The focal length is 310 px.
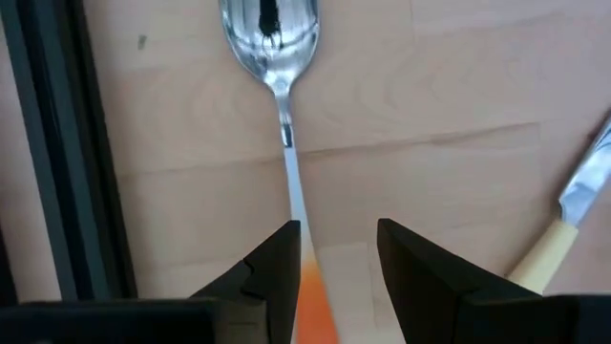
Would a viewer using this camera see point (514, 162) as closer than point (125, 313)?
No

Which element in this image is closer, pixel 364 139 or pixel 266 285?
pixel 266 285

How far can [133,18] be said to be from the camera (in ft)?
0.46

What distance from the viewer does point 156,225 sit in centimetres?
15.0

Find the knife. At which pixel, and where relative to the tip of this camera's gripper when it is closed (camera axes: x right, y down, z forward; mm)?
[573, 220], offset (129, 5, 51)

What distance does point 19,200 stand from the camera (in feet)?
0.48

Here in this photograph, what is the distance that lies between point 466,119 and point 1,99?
223 mm

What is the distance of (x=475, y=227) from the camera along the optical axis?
16.1 cm

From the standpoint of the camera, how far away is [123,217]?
0.15m

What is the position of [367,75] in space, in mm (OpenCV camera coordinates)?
(29, -49, 150)

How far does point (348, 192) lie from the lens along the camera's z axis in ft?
0.51

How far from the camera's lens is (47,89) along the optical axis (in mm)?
131

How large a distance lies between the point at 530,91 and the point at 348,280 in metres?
0.13

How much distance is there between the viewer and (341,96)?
150mm

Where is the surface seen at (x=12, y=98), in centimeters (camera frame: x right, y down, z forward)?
(-13.8, -3.6, 14.3)

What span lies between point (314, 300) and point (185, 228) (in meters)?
0.07

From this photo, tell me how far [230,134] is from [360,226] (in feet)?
0.26

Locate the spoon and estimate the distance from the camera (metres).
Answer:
[287, 125], 0.149 metres
